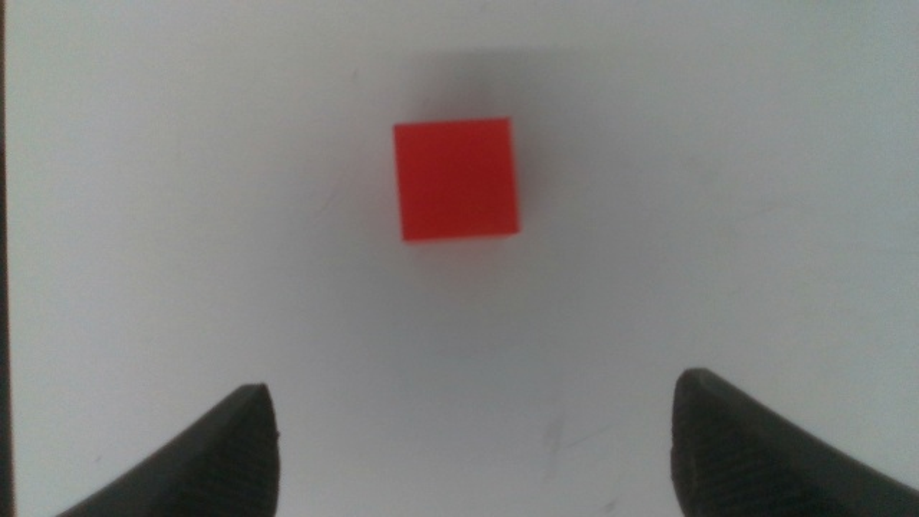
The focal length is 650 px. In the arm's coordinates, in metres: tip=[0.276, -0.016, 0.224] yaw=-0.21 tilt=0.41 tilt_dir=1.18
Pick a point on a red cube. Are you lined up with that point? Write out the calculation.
Red cube: at (454, 155)
Where the gripper would land: (441, 340)
Gap right in the picture ~ 0.006 m
Gap up in the picture ~ 0.079 m
Picture right, in the arm's axes = (cos(yaw), sin(yaw)) = (cos(-0.21), sin(-0.21)) = (0.978, -0.208)
Picture up, in the arm's axes = (-sin(yaw), cos(yaw)) = (0.208, 0.978)
Move = gap right * picture right + gap up * picture up = 0.006 * (0.978, -0.208) + 0.079 * (0.208, 0.978) = (0.022, 0.076) m
Goal = tip + move = (0.276, -0.016) + (0.022, 0.076) = (0.298, 0.060) m
Length of the move = sqrt(0.022**2 + 0.076**2) = 0.079 m
Lined up (within 0.02 m)? 0.079 >= 0.02, so no
